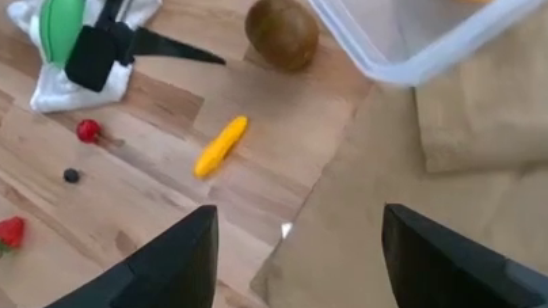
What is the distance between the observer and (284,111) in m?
0.374

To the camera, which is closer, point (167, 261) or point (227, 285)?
point (167, 261)

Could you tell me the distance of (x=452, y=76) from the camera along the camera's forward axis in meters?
0.322

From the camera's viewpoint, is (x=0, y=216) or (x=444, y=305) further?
(x=0, y=216)

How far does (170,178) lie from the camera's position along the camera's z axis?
0.404m

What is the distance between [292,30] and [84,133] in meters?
0.241

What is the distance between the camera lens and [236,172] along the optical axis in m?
0.378

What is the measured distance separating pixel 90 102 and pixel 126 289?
0.444m

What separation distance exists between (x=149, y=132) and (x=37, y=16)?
21.8 centimetres

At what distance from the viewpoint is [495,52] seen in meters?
0.313

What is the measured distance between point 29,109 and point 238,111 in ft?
0.941

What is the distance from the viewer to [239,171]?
377 mm

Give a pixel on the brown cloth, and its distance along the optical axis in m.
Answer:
(528, 160), 0.287 m

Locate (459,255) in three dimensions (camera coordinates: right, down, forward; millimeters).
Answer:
(32, 17, 76)

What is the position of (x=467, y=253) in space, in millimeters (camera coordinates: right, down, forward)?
(34, 17, 78)

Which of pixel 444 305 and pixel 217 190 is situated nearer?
pixel 444 305

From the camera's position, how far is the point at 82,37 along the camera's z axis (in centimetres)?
28.8

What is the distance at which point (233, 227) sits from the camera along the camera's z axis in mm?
367
